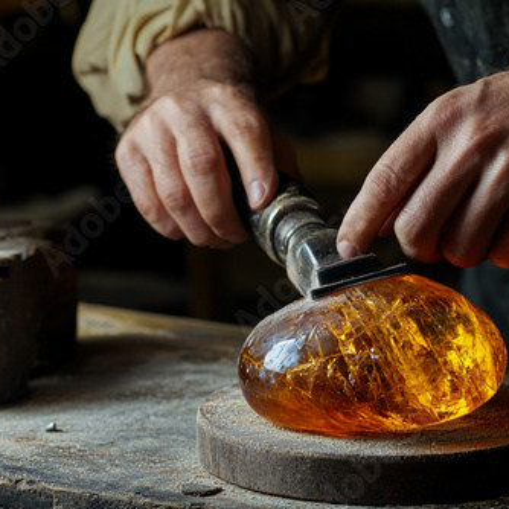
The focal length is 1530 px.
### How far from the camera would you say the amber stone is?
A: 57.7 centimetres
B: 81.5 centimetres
B

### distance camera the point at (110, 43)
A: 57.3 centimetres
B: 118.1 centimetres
B

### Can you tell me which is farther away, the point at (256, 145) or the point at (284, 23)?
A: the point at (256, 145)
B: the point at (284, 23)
B

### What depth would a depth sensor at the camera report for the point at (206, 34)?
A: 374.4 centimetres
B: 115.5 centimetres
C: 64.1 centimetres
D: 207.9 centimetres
B

